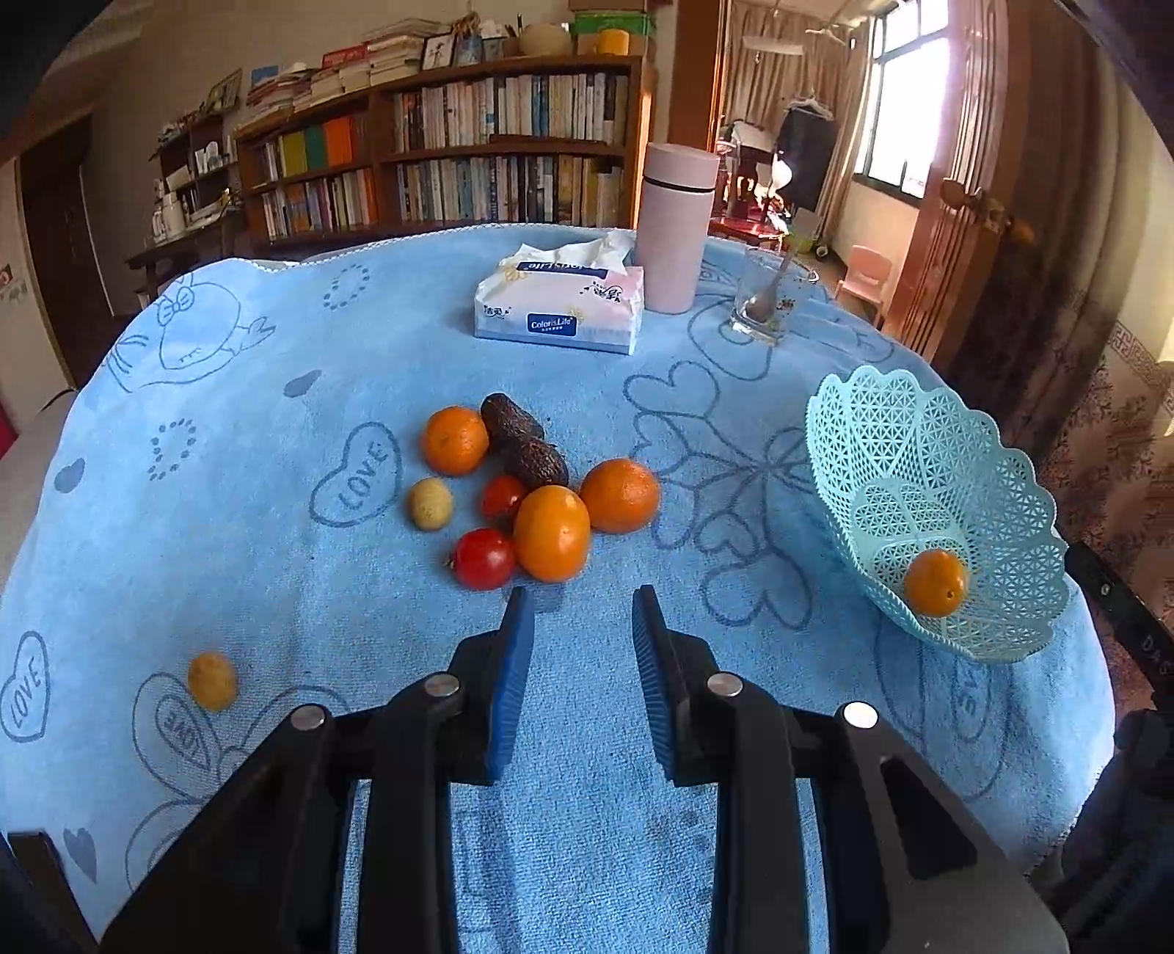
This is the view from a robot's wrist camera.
Suppose the orange seen at (552, 525) and the pink flask seen at (679, 173) were aligned directly in front of the lens, one behind the other. Which would hide the other, the pink flask seen at (679, 173) or the orange seen at (552, 525)?

the orange

To make the orange seen at (552, 525) as far from the camera as the pink flask seen at (679, 173), which way would the orange seen at (552, 525) need to move, toward the camera or away from the camera?

away from the camera

For a narrow frame that holds only half the photo, right or left, which half should go in so the part of the lattice basket seen at (915, 472) is excluded?

left

